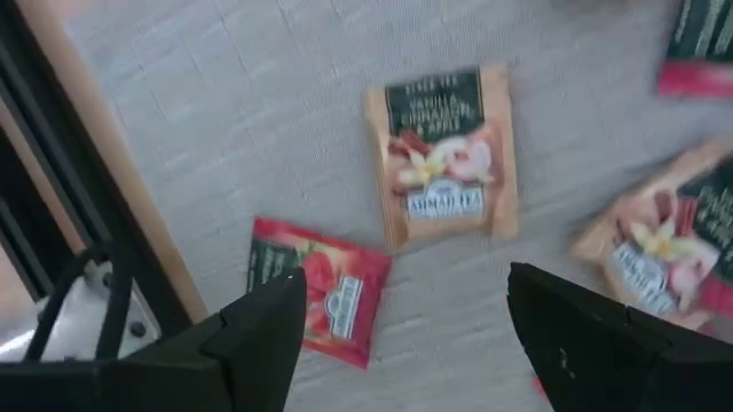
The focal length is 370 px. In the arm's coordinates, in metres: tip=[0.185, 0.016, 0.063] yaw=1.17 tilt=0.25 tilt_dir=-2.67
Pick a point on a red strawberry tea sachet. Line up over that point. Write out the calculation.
Red strawberry tea sachet: pixel (345, 268)
Where the gripper would land: (420, 222)
Offset right in the image ≈ -0.038 m
Offset up in the image ≈ -0.026 m
Image right, in the arm's axes = (cos(yaw), sin(yaw)) = (cos(1.17), sin(1.17)) = (0.390, 0.921)
Image up, in the arm's axes = (-sin(yaw), cos(yaw)) = (-0.921, 0.390)
Move = offset right · image right + offset up · image up = -0.038 · (0.390, 0.921) + (-0.026) · (-0.921, 0.390) = (0.009, -0.045) m
Goal = tip + move = (0.185, 0.016) + (0.009, -0.045) = (0.194, -0.029) m
Distance to move = √(0.009² + (-0.045)²) = 0.046 m
Lined up already (within 0.02 m)? 0.046 ≥ 0.02, so no
